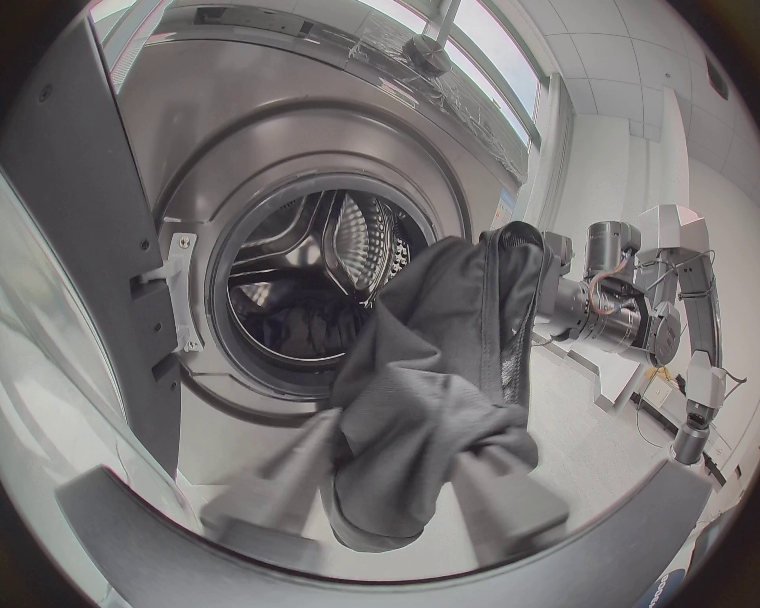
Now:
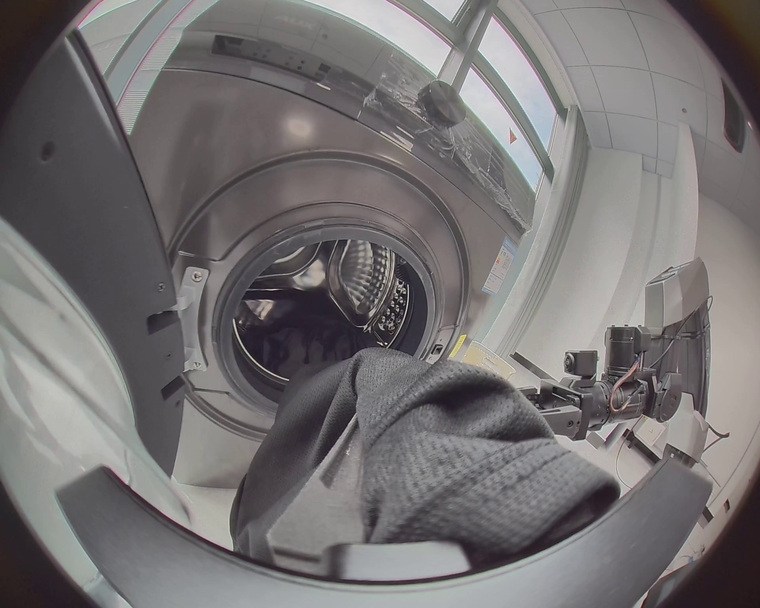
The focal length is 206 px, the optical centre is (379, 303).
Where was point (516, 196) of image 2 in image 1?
[509, 148]
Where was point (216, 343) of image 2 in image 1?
[210, 316]
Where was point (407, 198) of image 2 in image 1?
[400, 146]
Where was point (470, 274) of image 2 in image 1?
[472, 227]
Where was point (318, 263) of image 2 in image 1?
[312, 239]
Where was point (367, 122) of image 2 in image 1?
[354, 72]
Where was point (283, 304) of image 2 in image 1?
[280, 287]
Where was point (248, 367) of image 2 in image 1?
[250, 347]
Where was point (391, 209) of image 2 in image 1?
[385, 158]
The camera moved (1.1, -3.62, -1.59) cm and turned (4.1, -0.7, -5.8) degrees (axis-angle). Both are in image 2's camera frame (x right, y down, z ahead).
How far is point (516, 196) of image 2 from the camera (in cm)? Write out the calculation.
Same point in image 1: (509, 148)
Lens distortion: too large to triangulate
Depth by eye ~ 28.5 cm
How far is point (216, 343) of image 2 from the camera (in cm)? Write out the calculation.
Same point in image 1: (210, 316)
Lens distortion: too large to triangulate
Depth by eye ~ 19.5 cm
